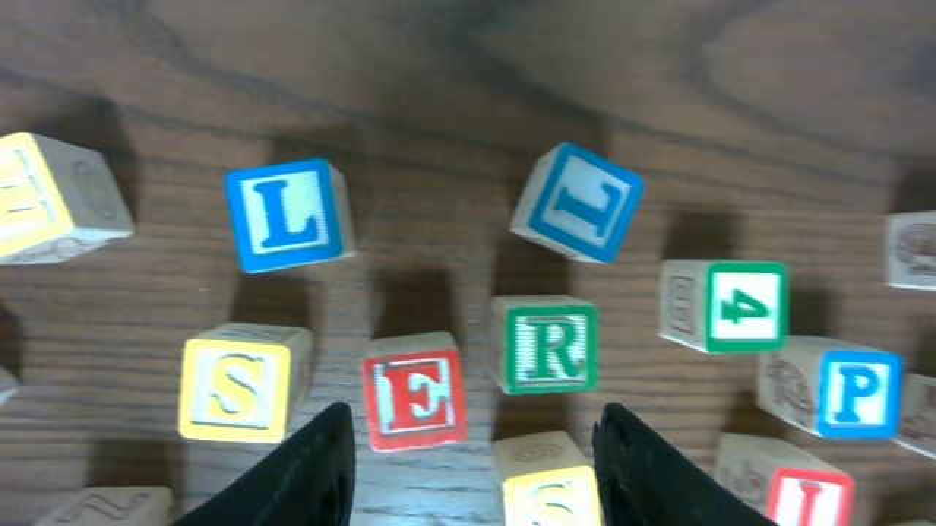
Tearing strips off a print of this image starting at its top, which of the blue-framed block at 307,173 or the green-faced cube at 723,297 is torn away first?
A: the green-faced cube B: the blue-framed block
B
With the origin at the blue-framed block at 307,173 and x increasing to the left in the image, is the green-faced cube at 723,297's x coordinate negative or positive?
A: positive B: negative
B
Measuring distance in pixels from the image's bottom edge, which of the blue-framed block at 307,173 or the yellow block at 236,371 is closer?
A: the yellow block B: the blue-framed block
A
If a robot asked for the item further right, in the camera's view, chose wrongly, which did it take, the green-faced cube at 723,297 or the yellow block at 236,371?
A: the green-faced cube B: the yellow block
B
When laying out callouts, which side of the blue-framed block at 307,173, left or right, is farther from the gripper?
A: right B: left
B
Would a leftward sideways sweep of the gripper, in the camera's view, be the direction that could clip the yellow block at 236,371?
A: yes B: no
A
